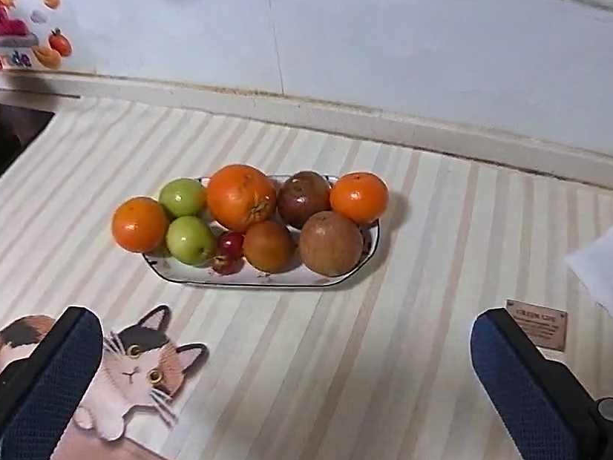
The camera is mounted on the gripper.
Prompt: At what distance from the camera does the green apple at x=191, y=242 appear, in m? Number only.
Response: 0.490

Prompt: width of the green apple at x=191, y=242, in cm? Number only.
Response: 5.7

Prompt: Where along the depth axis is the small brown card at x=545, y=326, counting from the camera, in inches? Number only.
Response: 16.4

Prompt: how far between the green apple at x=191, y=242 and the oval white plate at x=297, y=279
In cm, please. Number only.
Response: 12.2

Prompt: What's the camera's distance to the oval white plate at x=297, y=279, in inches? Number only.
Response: 19.3

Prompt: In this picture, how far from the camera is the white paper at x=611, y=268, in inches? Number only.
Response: 16.9

